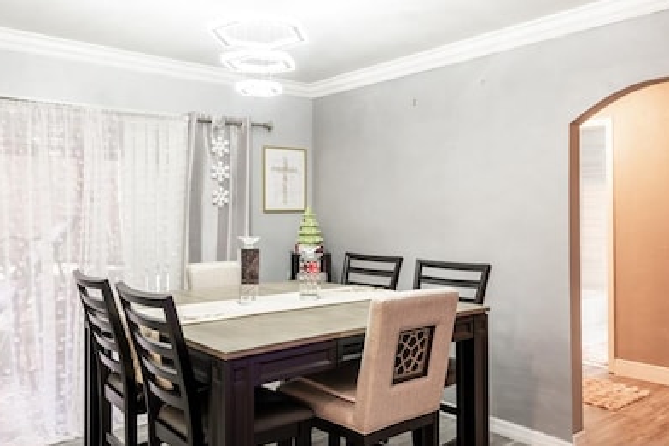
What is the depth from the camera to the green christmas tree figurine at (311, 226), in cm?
284.8
